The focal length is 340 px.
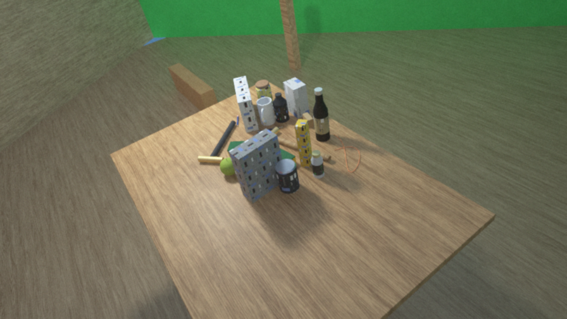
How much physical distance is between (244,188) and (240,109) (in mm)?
421

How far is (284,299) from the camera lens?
93.7cm

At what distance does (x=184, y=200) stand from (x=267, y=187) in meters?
0.32

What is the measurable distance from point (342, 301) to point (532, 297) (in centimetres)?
133.5

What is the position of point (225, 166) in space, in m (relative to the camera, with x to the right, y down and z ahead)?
(-0.222, 0.025, 1.309)

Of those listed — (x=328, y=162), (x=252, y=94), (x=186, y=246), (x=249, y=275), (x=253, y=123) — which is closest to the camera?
(x=249, y=275)

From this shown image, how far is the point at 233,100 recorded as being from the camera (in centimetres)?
179.1

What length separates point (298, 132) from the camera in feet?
3.98

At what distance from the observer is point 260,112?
60.43 inches

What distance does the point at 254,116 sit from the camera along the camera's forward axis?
1.51 meters

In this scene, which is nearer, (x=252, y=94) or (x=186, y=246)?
(x=186, y=246)

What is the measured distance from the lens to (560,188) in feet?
6.93

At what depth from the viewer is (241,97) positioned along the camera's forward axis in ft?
4.85

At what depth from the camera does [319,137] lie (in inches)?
55.35

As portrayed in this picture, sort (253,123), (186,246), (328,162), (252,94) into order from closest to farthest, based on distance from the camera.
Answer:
1. (186,246)
2. (328,162)
3. (253,123)
4. (252,94)

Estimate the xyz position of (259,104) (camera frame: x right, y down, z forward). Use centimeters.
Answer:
(-11.0, -25.1, 155.0)

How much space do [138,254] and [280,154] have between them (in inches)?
60.39

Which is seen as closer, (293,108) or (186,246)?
(186,246)

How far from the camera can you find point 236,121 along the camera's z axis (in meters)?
1.62

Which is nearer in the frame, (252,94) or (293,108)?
(293,108)

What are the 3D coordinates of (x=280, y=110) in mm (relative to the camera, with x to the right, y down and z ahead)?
(-15, -218, 1523)

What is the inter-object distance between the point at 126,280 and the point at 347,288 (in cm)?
168.2

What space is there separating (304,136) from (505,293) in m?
1.36
